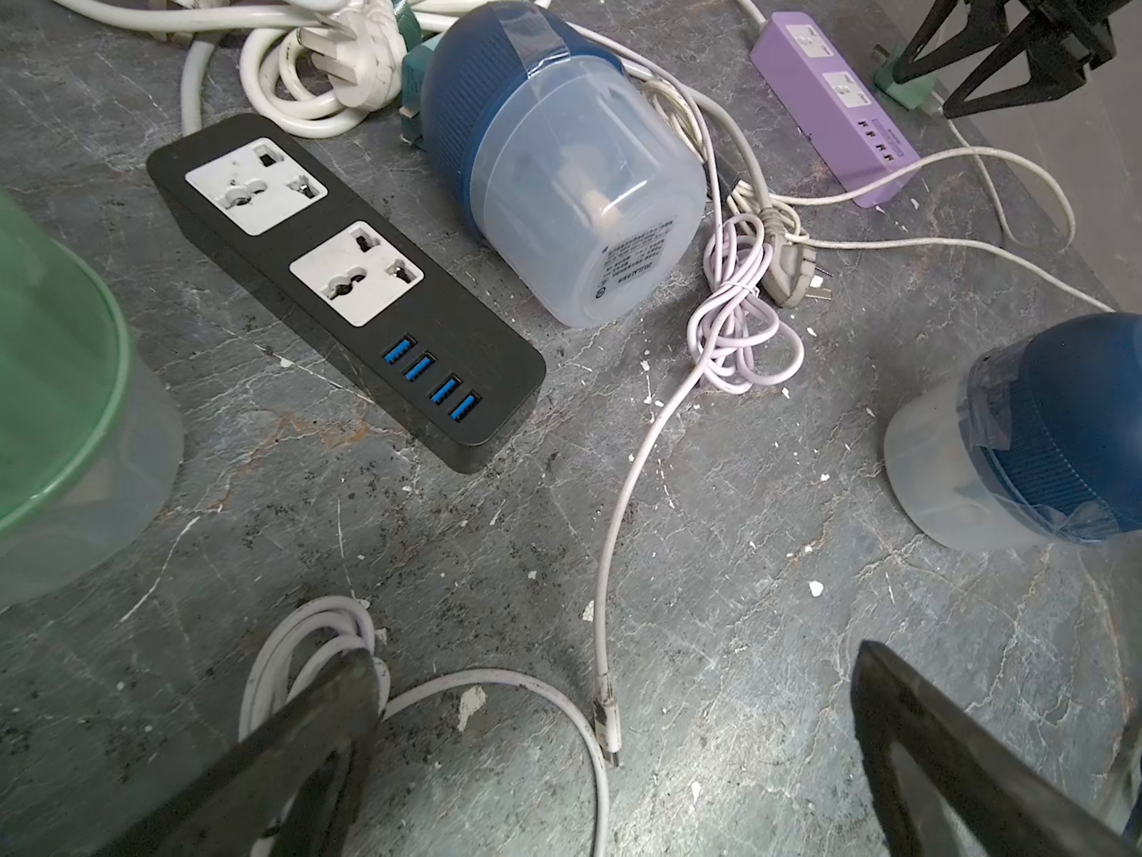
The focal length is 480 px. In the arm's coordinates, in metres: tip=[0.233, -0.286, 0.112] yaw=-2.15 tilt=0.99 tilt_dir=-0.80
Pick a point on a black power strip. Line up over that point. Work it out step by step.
Black power strip: pixel (263, 206)
Where the gripper would land: (535, 681)
Gap right in the picture ≈ -0.119 m
Gap up in the picture ≈ 0.147 m
Picture right, in the arm's axes = (cos(yaw), sin(yaw)) = (cos(-2.15), sin(-2.15)) = (-0.547, -0.837)
Picture up, in the arm's axes = (-sin(yaw), cos(yaw)) = (0.837, -0.547)
Move = gap right * picture right + gap up * picture up = -0.119 * (-0.547, -0.837) + 0.147 * (0.837, -0.547) = (0.188, 0.019) m
Target = tip + move = (0.233, -0.286) + (0.188, 0.019) = (0.421, -0.267) m
Distance to move = sqrt(0.188^2 + 0.019^2) = 0.189 m
Lined up already (within 0.02 m)? 0.189 >= 0.02, so no
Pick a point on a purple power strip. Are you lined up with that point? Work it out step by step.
Purple power strip: pixel (839, 114)
Where the gripper would land: (535, 681)
Gap right in the picture ≈ 0.194 m
Gap up in the picture ≈ 0.347 m
Picture right, in the arm's axes = (cos(yaw), sin(yaw)) = (cos(-2.15), sin(-2.15)) = (-0.547, -0.837)
Picture up, in the arm's axes = (-sin(yaw), cos(yaw)) = (0.837, -0.547)
Move = gap right * picture right + gap up * picture up = 0.194 * (-0.547, -0.837) + 0.347 * (0.837, -0.547) = (0.184, -0.352) m
Target = tip + move = (0.233, -0.286) + (0.184, -0.352) = (0.417, -0.638) m
Distance to move = sqrt(0.184^2 + (-0.352)^2) = 0.397 m
Lined up (within 0.02 m)? 0.397 >= 0.02, so no
